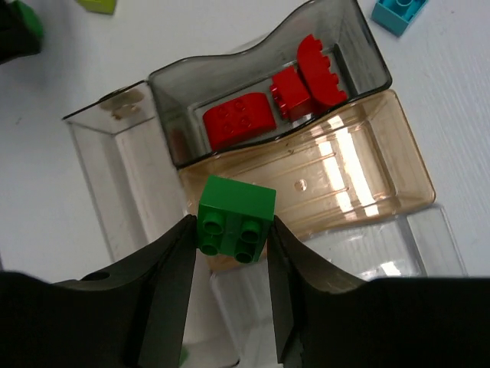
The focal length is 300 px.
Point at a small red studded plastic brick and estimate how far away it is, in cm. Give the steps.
Position in the image: (314, 64)
Edge pixels: (304, 79), (329, 66)
Apparent span = sqrt((329 - 304)^2 + (79 - 66)^2) = 28 px
Physical span: about 2.2 cm
Distance from the camera = focal length * physical span / apparent span = 300 * 2.2 / 28 = 23.6 cm
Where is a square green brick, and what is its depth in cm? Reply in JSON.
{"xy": [235, 215], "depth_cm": 12.7}
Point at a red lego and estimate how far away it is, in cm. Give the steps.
Position in the image: (243, 118)
Edge pixels: (207, 131), (269, 108)
Apparent span = sqrt((269 - 207)^2 + (131 - 108)^2) = 66 px
Physical span: about 5.8 cm
Distance from the camera = focal length * physical span / apparent span = 300 * 5.8 / 66 = 26.4 cm
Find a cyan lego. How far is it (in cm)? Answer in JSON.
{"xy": [393, 14], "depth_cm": 23.7}
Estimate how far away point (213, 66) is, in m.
0.240
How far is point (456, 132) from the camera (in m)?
0.247
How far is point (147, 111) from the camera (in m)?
0.280
